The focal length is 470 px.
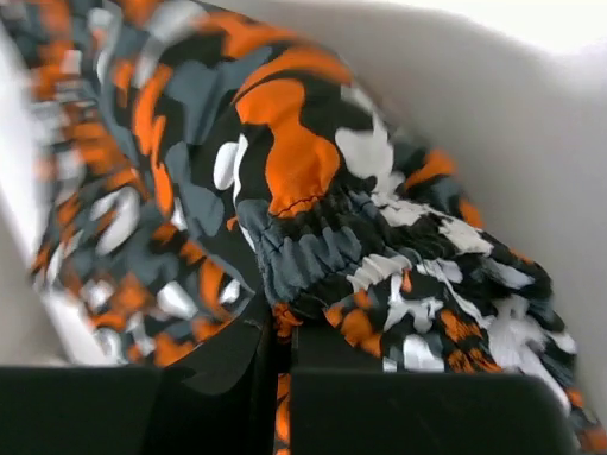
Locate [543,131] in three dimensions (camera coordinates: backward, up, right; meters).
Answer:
(-0.188, 0.039, 0.098)

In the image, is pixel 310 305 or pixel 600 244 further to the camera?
pixel 600 244

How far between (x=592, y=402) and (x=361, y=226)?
0.182 metres

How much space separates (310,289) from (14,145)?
501mm

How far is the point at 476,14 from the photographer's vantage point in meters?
0.185

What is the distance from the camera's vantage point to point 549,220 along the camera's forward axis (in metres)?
0.202

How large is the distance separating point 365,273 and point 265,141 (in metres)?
0.052

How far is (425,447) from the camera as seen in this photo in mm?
30

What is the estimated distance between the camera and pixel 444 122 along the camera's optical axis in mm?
211

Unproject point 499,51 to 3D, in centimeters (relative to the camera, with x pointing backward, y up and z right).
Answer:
(-18.6, 7.1, 7.9)

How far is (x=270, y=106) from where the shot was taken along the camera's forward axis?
149 mm

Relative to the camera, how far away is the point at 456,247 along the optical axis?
0.429 ft

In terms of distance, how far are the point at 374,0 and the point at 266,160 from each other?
0.114 metres

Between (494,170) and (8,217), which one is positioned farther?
(8,217)

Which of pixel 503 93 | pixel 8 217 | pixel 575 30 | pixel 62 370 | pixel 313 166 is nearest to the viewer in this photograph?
pixel 62 370

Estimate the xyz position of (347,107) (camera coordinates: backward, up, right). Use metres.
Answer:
(-0.150, 0.039, 0.014)

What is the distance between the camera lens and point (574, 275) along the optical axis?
0.205 meters

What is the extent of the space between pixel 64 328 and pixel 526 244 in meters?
0.635

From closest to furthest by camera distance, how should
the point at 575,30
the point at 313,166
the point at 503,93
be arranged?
the point at 313,166, the point at 575,30, the point at 503,93

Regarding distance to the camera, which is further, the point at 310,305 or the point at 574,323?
the point at 574,323

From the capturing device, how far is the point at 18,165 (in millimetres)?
516

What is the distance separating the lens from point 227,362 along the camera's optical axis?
81mm

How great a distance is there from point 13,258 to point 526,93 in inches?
27.40
